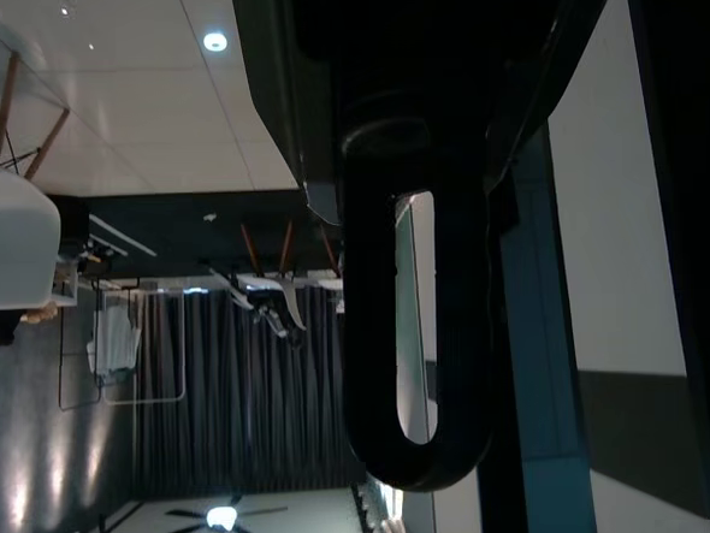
Pixel column 666, row 164 is farther from the camera than pixel column 317, row 143 by 67.8 centimetres.
The distance from the camera to pixel column 669, row 240 comes out to 75.3 centimetres.
The estimated depth of pixel column 676, row 235 from the camera is 73.9 centimetres.
The depth of pixel column 460, row 460 is 6.5 centimetres.
